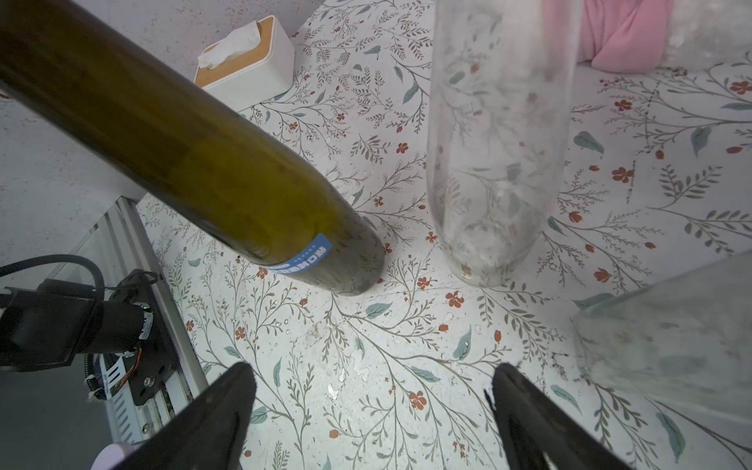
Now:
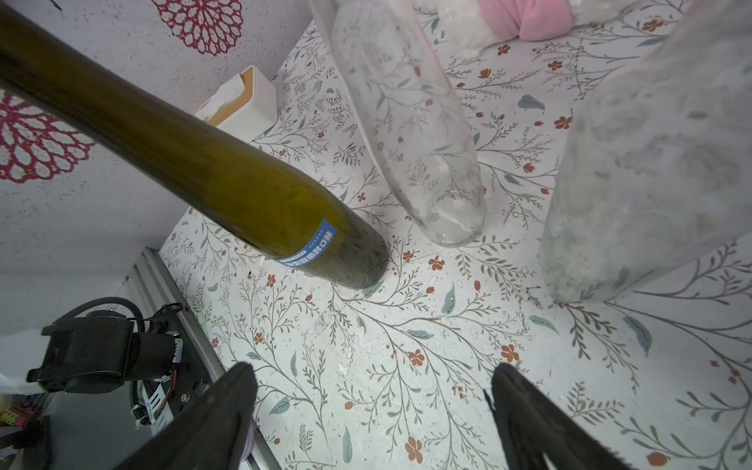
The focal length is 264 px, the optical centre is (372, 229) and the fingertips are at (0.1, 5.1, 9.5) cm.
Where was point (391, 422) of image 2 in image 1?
[379, 463]
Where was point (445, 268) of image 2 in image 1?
[464, 308]
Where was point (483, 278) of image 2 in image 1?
[506, 330]
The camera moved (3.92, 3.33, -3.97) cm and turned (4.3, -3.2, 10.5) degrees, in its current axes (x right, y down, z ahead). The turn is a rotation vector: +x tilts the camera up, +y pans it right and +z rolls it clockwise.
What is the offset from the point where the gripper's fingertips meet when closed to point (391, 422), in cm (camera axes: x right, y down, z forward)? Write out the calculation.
In image 1: (379, 463)
Lens distortion: small
Without the rotation = (379, 463) rotated by (-4.3, 3.2, -10.5) degrees = (443, 496)
Shift in y = 496 - 422 = 74 px
Pixels from centre = 496 - 229 = 267 px
Depth = (focal length * move down - pixels from centre * move ahead) / shift = (264 * 3.33 - 267 * (-3.97)) / 74 = (879.12 - (-1059.99)) / 74 = 1939.11 / 74 = 26.2 cm
Right of the camera: about 1.9 cm
Down from the camera: about 17.9 cm
From the fingertips = (right, down, depth) - fingertips = (1.9, 17.9, 26.2) - (0.1, 5.1, 9.5) = (1.8, 12.8, 16.7) cm
Would the fingertips close on that exact spot? no
